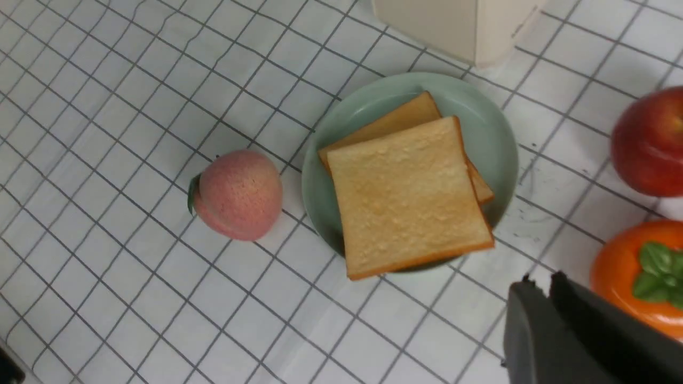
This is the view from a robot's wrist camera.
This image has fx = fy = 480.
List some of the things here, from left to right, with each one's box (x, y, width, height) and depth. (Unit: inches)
pink peach: [188, 150, 95, 91]; 15.6 in
green plate: [302, 73, 216, 183]; 16.3 in
toasted bread slice: [319, 91, 175, 113]; 16.9 in
toasted bread slice: [328, 116, 166, 164]; 15.4 in
beige box: [372, 0, 173, 68]; 14.2 in
orange persimmon: [590, 220, 93, 120]; 12.6 in
red apple: [611, 86, 72, 111]; 12.9 in

